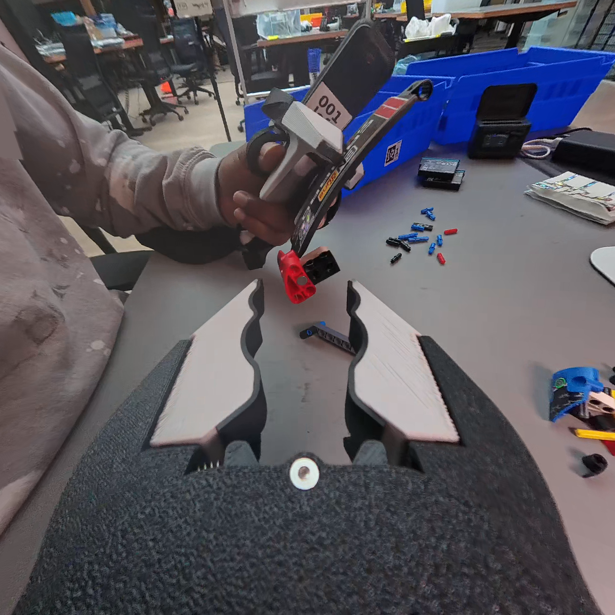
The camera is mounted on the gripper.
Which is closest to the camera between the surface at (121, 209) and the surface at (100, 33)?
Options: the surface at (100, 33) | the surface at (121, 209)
the surface at (121, 209)
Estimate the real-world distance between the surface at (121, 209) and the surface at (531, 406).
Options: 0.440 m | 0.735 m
0.440 m
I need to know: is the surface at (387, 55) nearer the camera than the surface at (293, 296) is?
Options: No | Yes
No
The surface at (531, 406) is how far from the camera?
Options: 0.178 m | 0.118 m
0.178 m
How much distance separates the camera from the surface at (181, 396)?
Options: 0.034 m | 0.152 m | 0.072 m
0.072 m
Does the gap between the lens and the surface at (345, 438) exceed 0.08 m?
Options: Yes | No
Yes
